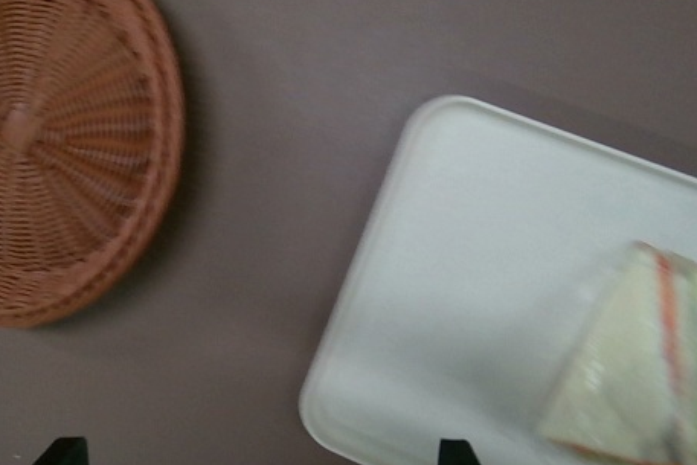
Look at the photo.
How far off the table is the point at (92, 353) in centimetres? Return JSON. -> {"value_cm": 0.0}
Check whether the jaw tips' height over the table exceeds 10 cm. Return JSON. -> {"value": true}
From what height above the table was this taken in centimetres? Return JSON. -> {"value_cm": 41.7}
